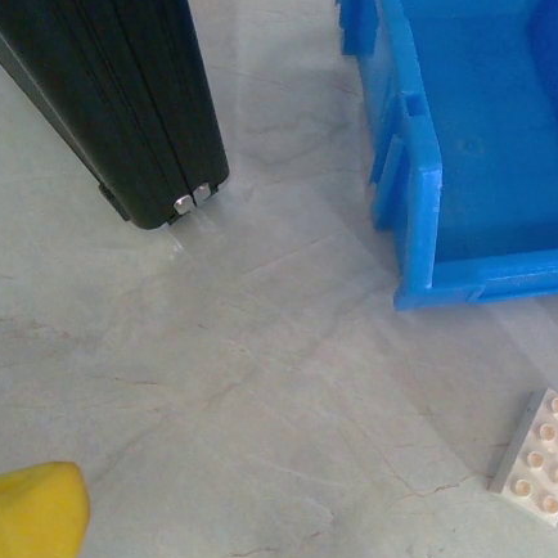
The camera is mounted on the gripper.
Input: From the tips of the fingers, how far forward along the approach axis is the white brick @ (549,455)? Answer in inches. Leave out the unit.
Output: 5.2
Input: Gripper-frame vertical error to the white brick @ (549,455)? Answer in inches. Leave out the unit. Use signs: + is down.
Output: 4.6
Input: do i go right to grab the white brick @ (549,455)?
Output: Yes.
